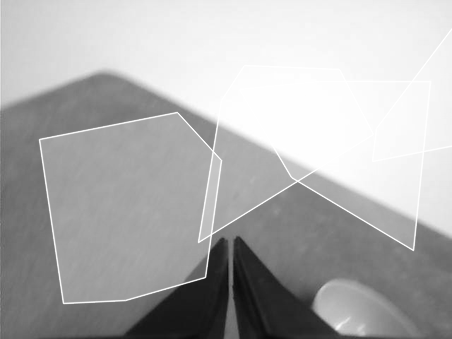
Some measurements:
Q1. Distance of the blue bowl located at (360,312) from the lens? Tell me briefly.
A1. About 356mm from the camera.

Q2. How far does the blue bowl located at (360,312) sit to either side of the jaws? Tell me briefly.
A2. About 142mm right, I think.

